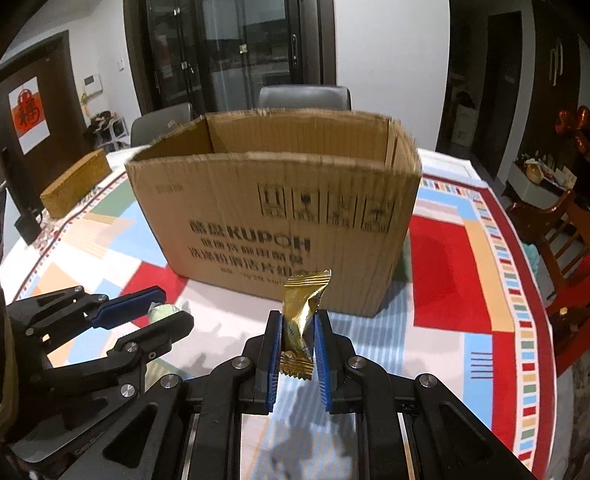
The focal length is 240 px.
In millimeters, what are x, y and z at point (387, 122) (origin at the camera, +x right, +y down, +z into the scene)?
(96, -124, 214)

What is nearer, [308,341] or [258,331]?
[308,341]

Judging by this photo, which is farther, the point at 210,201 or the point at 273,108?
the point at 273,108

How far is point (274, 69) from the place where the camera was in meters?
1.185

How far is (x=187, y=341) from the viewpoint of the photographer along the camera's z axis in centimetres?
20.4

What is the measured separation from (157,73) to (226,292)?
207.3 cm

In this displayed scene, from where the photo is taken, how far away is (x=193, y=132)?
24.9 cm

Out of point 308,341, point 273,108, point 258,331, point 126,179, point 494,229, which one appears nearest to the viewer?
point 308,341

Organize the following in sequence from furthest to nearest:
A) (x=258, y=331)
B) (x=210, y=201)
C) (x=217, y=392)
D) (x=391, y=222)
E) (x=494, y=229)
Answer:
1. (x=494, y=229)
2. (x=258, y=331)
3. (x=210, y=201)
4. (x=391, y=222)
5. (x=217, y=392)

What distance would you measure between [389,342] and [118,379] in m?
0.210

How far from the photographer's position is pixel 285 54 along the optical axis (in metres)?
1.093

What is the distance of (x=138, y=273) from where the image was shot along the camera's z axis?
0.892 ft

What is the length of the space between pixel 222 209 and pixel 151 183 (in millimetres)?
70

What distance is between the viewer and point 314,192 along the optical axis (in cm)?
13.3

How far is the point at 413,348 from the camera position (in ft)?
0.604

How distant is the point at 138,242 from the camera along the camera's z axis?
12.59 inches

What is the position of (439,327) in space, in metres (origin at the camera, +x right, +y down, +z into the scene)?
(0.144, 0.086, 0.194)

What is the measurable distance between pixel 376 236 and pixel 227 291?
17.3cm

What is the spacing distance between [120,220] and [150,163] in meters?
0.323

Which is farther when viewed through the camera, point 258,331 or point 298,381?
point 258,331

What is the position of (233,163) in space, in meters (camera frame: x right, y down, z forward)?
(-0.037, -0.046, 0.134)

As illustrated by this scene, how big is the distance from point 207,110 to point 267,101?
0.937 meters

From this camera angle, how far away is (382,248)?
0.146 meters
